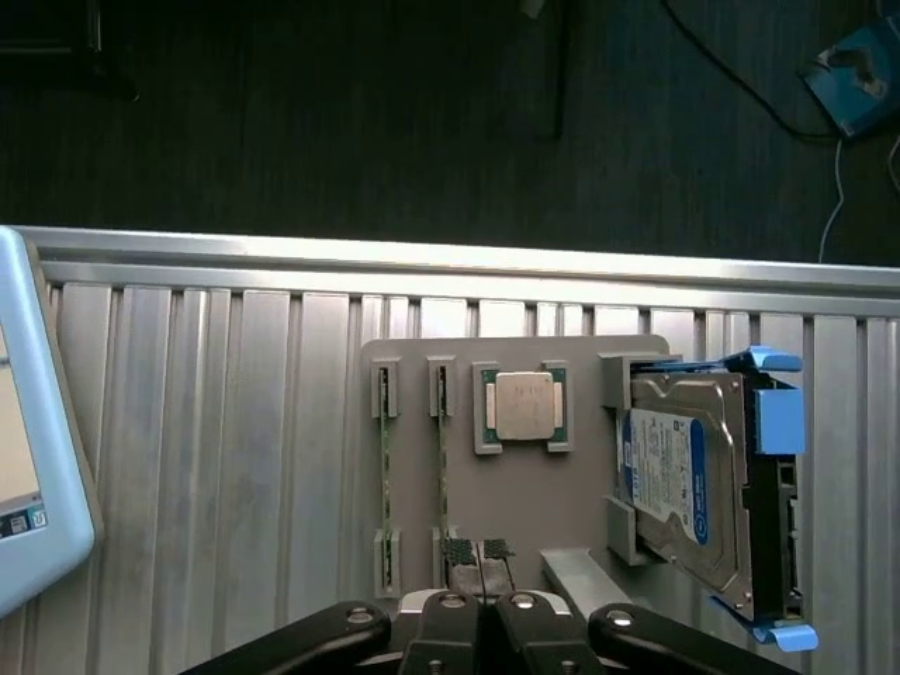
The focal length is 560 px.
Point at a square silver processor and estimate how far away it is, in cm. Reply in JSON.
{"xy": [523, 408], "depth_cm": 35.5}
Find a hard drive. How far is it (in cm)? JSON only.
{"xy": [713, 499], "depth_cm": 24.7}
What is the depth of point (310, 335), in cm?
37.4
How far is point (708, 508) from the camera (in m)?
0.251
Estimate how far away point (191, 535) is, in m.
0.362
